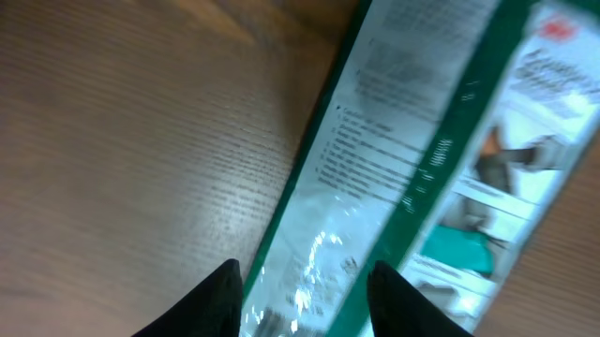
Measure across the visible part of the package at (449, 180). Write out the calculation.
Actual size: about 13.6 cm
Opposite edges: (311, 124), (541, 217)
Size in the image = sqrt((541 - 311)^2 + (217 - 124)^2) = 248 px
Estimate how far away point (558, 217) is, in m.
0.173
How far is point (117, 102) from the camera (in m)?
0.159
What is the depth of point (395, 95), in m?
0.144
